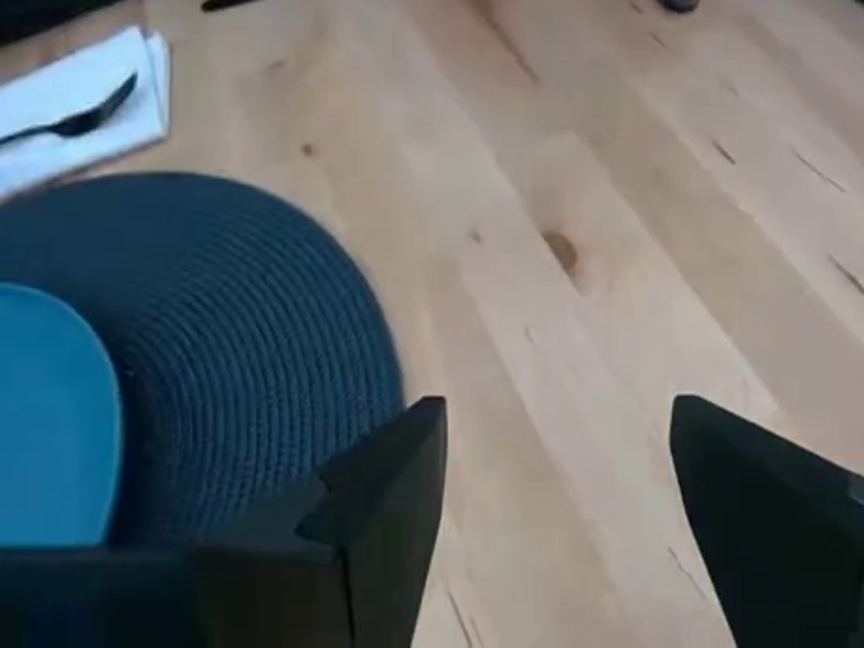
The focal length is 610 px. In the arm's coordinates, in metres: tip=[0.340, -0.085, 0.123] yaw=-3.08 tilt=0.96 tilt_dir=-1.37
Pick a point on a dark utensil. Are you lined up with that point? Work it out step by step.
Dark utensil: at (89, 119)
Spot straight below the gripper: (597, 564)
Gap right in the image: about -0.310 m
Gap up in the image: about 0.283 m
Image right, in the arm's axes = (cos(yaw), sin(yaw)) = (cos(-3.08), sin(-3.08)) = (-0.998, -0.062)
Image up, in the arm's axes = (-sin(yaw), cos(yaw)) = (0.062, -0.998)
Move = gap right * image right + gap up * image up = -0.310 * (-0.998, -0.062) + 0.283 * (0.062, -0.998) = (0.327, -0.263) m
Goal = tip + move = (0.340, -0.085) + (0.327, -0.263) = (0.667, -0.348) m
Distance to move = sqrt(0.327^2 + (-0.263)^2) = 0.420 m
Lined up (within 0.02 m)? 0.420 >= 0.02, so no
